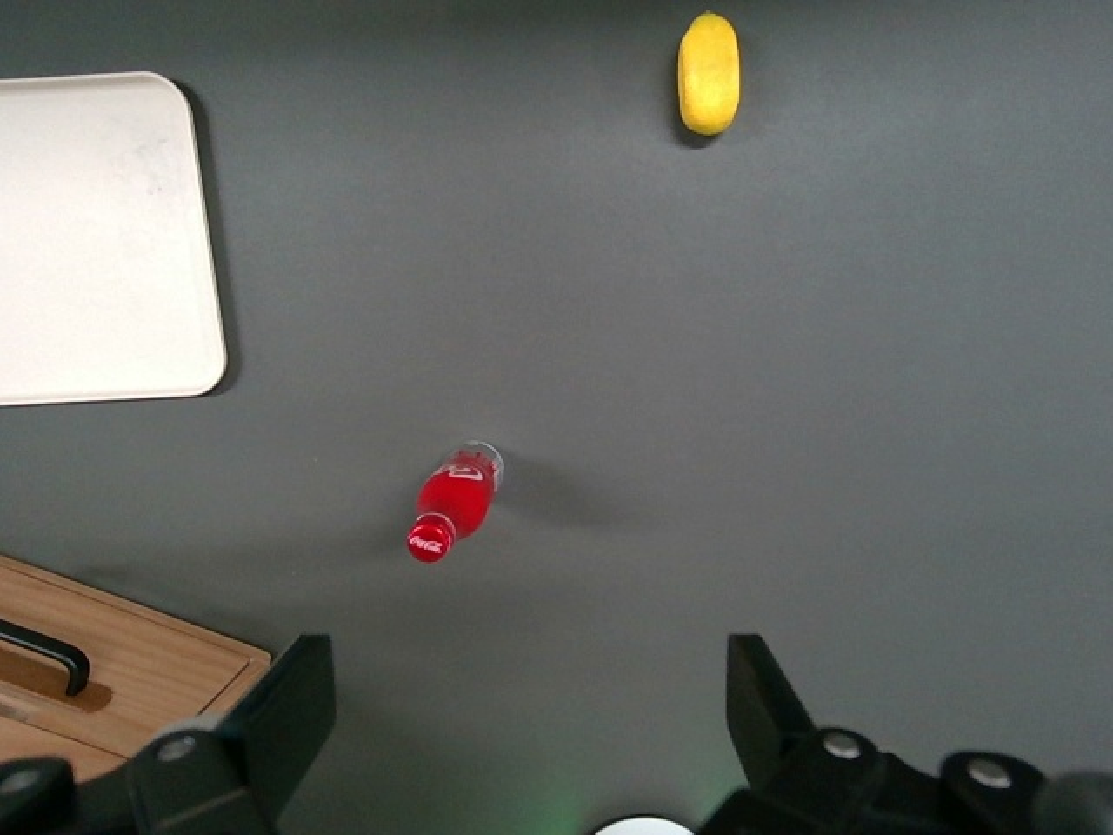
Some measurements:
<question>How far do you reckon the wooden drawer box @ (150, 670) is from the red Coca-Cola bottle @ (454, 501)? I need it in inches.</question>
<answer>13.4 inches</answer>
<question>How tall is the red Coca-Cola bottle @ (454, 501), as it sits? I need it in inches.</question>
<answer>7.2 inches</answer>
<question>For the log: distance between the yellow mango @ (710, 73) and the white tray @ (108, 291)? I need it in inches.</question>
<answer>21.5 inches</answer>
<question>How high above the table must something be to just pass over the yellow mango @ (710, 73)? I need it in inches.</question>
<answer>2.0 inches</answer>
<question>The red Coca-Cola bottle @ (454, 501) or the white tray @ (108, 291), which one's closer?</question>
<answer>The red Coca-Cola bottle</answer>
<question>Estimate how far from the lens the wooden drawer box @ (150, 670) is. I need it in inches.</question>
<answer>22.8 inches</answer>
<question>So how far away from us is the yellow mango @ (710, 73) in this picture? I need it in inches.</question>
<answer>19.9 inches</answer>
